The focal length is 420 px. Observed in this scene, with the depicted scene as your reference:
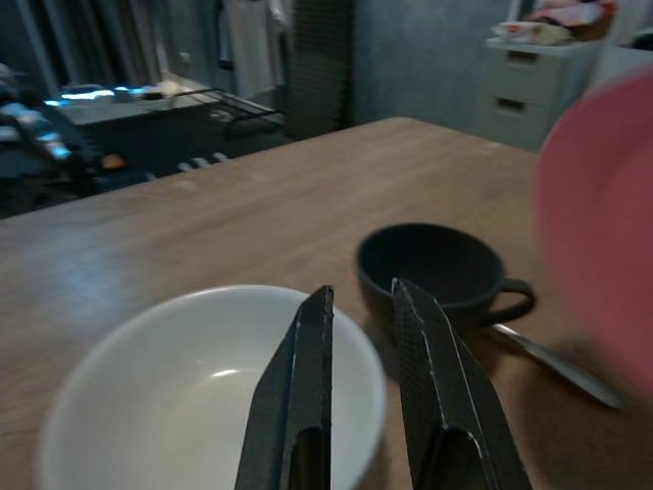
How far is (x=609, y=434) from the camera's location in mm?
240

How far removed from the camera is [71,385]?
211 millimetres

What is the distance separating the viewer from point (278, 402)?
70mm

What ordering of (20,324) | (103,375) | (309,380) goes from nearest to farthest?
(309,380) < (103,375) < (20,324)

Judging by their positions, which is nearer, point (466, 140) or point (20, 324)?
point (20, 324)

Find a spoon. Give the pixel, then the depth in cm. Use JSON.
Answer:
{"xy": [556, 361], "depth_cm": 27.3}

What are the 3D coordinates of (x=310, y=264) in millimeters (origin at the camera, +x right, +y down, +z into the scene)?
(-21, 23, 387)

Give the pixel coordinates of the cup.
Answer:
(429, 265)

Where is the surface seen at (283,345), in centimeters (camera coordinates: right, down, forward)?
(-1.0, 2.1, 8.2)

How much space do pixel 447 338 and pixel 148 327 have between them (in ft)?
0.689

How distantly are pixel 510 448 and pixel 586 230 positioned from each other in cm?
17.8

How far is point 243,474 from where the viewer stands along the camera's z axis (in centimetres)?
6.4

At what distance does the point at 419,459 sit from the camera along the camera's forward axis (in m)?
0.072

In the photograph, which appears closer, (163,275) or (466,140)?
(163,275)

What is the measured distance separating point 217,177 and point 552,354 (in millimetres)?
443

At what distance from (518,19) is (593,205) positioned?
1.525m

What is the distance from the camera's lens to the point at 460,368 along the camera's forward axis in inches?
2.94

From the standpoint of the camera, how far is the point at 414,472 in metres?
0.075

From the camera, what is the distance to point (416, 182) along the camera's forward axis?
0.551 metres
